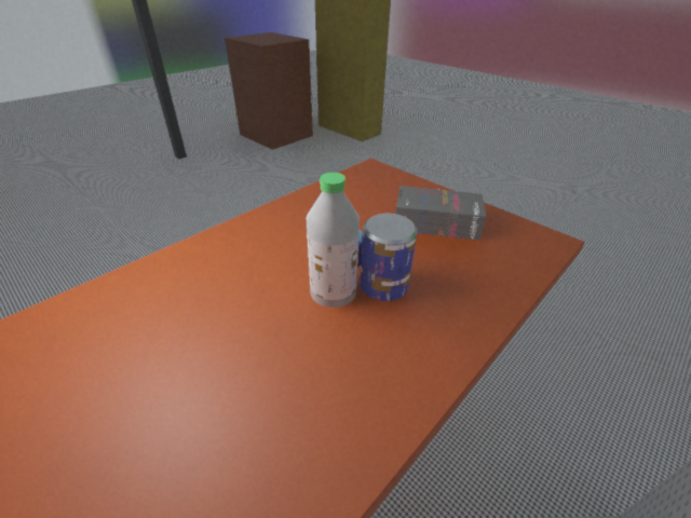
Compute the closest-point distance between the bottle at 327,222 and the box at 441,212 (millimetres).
roughly 161 mm

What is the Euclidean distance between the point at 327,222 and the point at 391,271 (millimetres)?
roughly 116 mm

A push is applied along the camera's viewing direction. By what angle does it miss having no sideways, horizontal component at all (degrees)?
roughly 52°

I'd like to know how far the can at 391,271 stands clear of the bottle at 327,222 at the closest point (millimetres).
roughly 7 mm

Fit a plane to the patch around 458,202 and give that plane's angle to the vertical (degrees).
roughly 90°

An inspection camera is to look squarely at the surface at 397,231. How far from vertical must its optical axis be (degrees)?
roughly 0°

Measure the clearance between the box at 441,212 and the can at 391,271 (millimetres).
roughly 117 mm

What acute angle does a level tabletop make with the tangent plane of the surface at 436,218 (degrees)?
roughly 90°

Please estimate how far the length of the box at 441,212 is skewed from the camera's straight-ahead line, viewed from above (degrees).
roughly 80°

